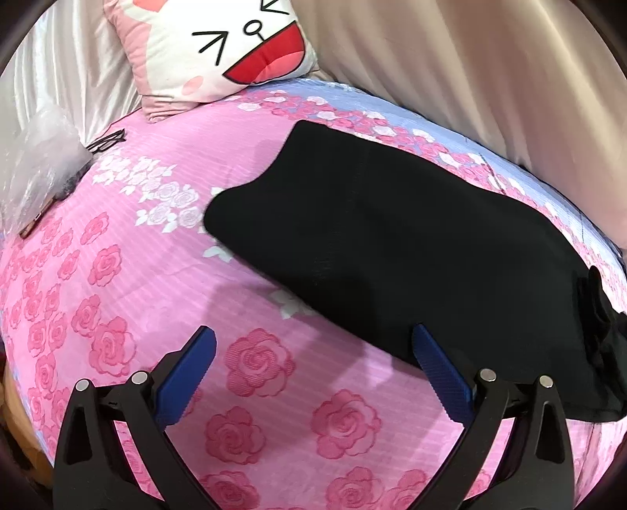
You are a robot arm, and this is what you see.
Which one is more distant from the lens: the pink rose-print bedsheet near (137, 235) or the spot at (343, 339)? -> the pink rose-print bedsheet near (137, 235)
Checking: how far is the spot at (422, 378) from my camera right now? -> about 117mm
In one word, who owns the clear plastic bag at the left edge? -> Unknown
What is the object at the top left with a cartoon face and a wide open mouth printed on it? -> It is a pillow.
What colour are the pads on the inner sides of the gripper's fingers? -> Dark blue.
